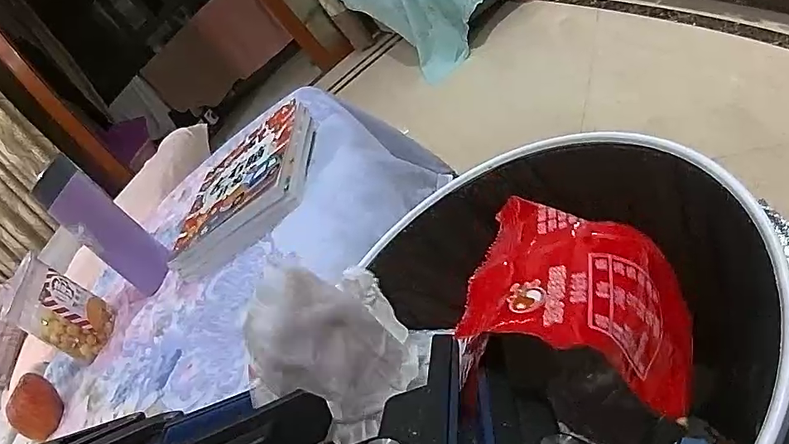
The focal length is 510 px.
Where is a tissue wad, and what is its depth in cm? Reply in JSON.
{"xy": [326, 337], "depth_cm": 15.2}
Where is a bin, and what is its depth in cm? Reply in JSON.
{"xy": [608, 140], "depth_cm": 20.2}
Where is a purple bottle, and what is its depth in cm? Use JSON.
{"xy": [103, 221], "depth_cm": 46.7}
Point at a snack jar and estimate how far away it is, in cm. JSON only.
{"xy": [69, 304], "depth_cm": 50.0}
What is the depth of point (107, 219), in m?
0.47
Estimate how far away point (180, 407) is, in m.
0.31
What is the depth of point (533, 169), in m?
0.23
